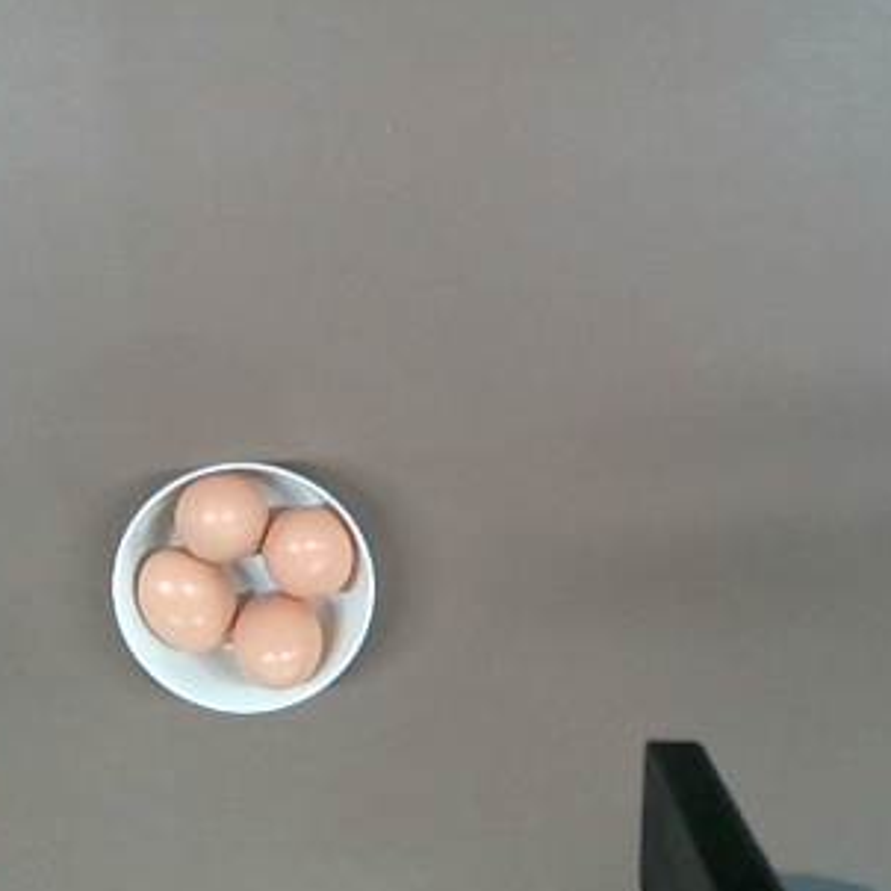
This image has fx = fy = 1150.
Query: If you cut the picture in two and binned the half with the bowl seen at (213, 683), which half, right or left, did you bin?
Result: Left
Query: For a person standing where the camera is and facing the same way, which hand, left or right, is farther from the bowl seen at (213, 683)?
Result: Right
